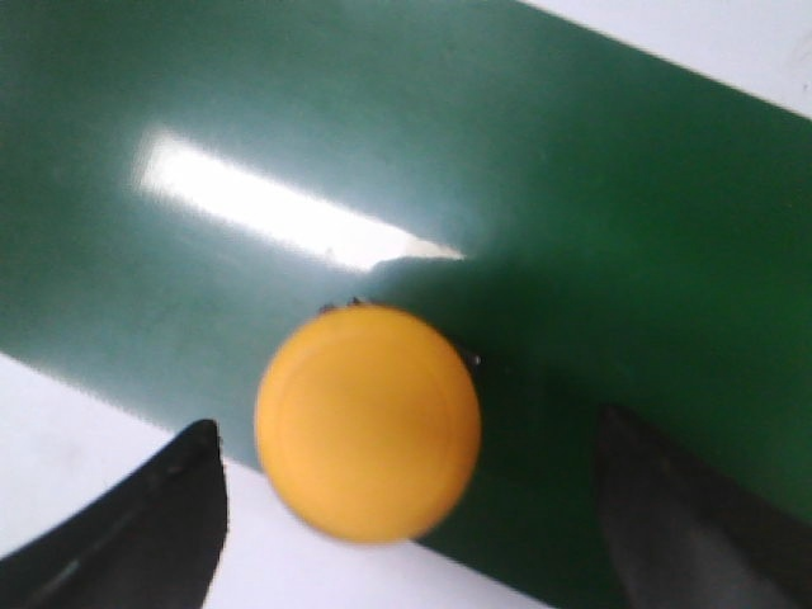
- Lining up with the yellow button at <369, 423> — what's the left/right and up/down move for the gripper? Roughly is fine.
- left 1cm, up 1cm
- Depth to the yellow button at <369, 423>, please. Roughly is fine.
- 12cm
